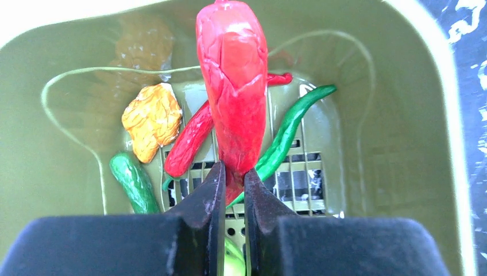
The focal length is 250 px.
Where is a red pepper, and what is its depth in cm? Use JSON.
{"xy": [230, 38], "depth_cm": 7.9}
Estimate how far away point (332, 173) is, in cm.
25.2
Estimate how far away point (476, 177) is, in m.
0.250
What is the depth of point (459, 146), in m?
0.105
